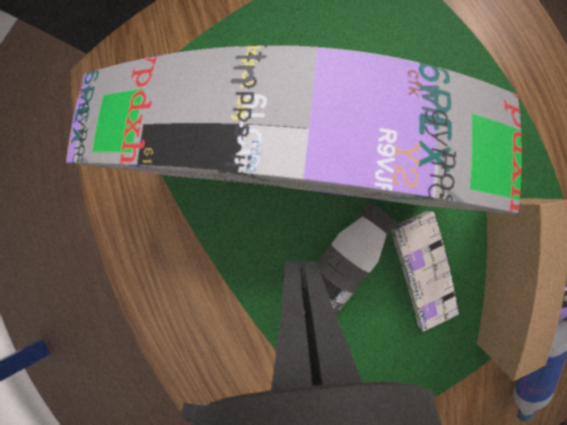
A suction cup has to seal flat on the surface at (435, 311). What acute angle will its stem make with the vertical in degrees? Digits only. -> 0
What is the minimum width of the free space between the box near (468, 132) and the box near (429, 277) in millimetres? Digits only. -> 8
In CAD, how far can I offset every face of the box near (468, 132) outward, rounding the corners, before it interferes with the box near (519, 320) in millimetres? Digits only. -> 81
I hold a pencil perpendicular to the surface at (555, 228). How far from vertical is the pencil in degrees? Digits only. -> 0
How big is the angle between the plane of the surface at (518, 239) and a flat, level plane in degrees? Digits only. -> 90
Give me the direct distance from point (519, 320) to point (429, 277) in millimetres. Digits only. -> 107
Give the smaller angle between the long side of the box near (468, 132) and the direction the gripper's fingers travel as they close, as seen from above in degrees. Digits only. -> 8
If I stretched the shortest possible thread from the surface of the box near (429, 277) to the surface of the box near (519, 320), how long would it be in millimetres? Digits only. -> 44
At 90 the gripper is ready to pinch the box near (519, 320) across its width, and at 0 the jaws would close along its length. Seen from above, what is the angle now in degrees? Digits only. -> 84
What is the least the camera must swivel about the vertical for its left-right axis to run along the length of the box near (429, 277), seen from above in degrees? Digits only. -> 68
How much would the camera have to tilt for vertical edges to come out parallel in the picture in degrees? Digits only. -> 81
